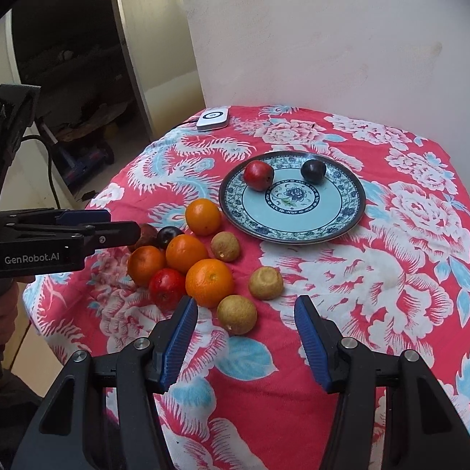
### Find the distance between the patterned plate and the camera. Roughly is fine. Tell me briefly.
21 centimeters.

### Depth reading at the bright red fruit at (167, 289)? Roughly is fine. Tell me briefly.
Around 15 centimeters.

### Camera distance of the tan round fruit at (237, 315)? Roughly is fine. Tell me briefly.
Roughly 13 centimeters from the viewpoint.

